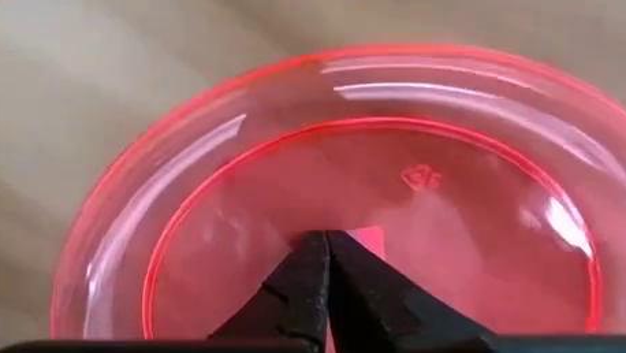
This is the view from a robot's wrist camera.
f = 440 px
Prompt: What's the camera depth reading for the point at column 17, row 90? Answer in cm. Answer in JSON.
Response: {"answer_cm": 8.8}

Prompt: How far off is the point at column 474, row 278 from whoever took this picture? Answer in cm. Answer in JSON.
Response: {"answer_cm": 11.9}

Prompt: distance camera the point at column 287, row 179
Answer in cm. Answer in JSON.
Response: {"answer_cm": 10.8}

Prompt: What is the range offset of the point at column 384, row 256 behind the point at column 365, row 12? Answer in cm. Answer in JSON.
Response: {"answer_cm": 2.9}

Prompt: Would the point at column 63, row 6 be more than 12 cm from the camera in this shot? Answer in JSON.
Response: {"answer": false}

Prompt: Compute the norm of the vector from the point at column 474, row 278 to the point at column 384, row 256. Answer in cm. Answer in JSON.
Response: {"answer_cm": 2.6}

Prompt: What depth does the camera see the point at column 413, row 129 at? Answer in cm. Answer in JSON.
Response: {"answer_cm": 10.5}

